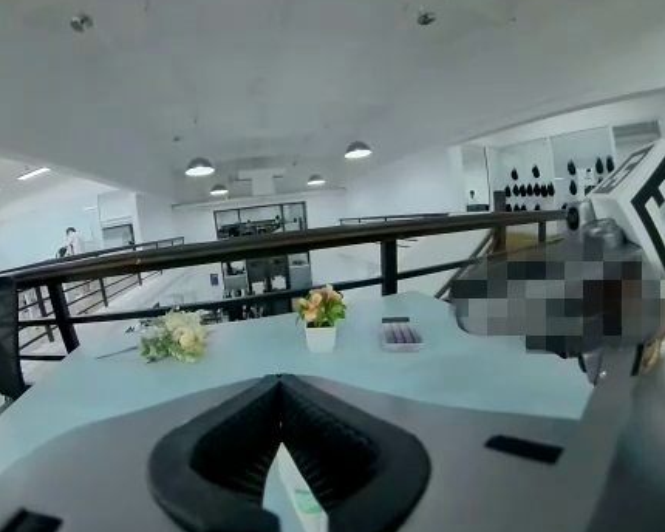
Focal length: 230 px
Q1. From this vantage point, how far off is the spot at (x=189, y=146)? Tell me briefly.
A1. Measured from the camera, the spot at (x=189, y=146) is 4.0 m away.

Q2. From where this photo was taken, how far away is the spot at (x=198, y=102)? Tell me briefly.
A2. The spot at (x=198, y=102) lies at roughly 2.9 m from the camera.

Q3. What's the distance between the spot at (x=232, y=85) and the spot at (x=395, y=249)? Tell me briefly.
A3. The straight-line distance between the spot at (x=232, y=85) and the spot at (x=395, y=249) is 3.7 m.

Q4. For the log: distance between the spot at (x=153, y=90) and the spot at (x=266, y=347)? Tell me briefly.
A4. As the crow flies, the spot at (x=153, y=90) to the spot at (x=266, y=347) is 3.9 m.

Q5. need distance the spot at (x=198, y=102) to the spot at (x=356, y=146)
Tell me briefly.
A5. The spot at (x=356, y=146) lies at a distance from the spot at (x=198, y=102) of about 3.0 m.

